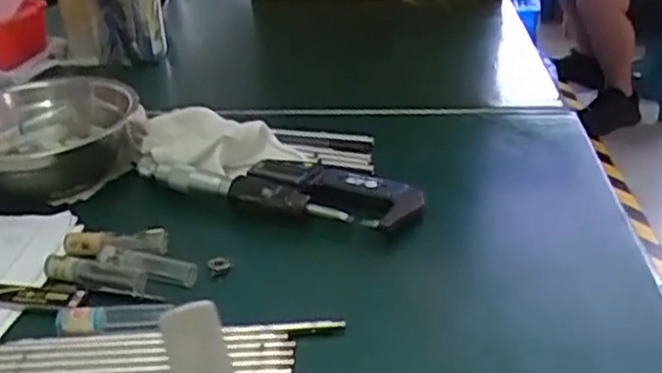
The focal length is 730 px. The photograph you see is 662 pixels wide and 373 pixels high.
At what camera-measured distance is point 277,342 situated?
33.9 cm

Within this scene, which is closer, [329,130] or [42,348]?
[42,348]

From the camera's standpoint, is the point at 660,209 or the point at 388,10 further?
the point at 660,209

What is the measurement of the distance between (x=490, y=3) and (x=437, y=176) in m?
0.39

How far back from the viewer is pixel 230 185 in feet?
1.44

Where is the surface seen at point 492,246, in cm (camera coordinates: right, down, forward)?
(9.2, 3.4, 41.6)

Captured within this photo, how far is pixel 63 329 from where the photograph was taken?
348 millimetres

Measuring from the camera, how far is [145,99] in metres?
0.68

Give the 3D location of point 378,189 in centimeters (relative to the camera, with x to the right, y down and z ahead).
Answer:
(2.9, 0.2, 44.0)

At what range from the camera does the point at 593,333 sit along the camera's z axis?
0.35 m

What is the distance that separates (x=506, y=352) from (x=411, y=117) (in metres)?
0.24

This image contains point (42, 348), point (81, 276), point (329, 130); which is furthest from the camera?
point (329, 130)

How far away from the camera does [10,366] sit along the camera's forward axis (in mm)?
331

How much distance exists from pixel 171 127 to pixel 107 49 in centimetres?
19.8

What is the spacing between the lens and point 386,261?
16.04 inches

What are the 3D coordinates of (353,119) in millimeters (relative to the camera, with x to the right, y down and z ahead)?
(16, -50, 542)

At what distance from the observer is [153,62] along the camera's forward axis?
65.5cm

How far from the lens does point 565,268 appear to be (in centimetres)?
39.7

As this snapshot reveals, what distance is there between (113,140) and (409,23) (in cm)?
45.2

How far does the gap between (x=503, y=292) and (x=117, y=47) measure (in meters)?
0.43

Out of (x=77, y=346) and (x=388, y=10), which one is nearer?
(x=77, y=346)

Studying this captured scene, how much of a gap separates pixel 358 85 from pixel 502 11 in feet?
1.32

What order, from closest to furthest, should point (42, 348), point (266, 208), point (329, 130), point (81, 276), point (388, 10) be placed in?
point (42, 348) → point (81, 276) → point (266, 208) → point (329, 130) → point (388, 10)
